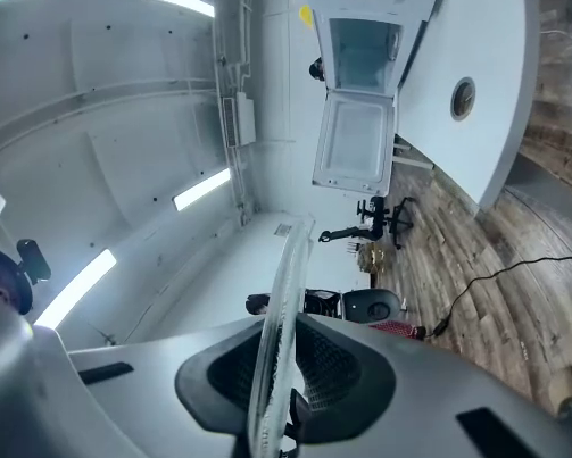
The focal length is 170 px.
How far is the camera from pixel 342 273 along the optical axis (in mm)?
2928

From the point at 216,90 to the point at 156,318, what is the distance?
3.902m

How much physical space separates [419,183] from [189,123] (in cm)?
336.1

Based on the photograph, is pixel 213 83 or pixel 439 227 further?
pixel 213 83

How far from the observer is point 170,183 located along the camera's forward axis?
2321mm

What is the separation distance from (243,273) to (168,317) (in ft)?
4.755

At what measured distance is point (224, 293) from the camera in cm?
258.2

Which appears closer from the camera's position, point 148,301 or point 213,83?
point 148,301

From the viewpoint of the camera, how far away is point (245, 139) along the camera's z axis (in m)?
3.015

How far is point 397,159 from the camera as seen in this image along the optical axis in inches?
56.98

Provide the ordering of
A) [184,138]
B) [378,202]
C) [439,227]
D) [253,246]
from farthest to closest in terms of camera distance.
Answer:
[253,246], [184,138], [378,202], [439,227]

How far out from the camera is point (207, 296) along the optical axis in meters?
2.539

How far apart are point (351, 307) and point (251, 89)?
3.850 m

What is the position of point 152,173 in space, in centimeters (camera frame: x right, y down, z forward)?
(-187.7, -79.7, 201.4)

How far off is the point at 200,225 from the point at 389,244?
10.583 ft

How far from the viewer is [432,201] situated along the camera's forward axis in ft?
4.297

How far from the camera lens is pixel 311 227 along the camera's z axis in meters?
3.938

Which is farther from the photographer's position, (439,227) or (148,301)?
(148,301)

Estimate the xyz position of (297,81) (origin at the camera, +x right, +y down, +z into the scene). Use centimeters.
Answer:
(18.7, -261.3, 247.8)

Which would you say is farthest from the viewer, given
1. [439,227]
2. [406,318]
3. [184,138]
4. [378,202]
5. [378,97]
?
[184,138]

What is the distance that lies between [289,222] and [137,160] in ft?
10.422

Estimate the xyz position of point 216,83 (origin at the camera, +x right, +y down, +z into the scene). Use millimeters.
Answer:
(-1107, -2319, 2146)

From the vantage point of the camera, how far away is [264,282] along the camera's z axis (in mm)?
2762
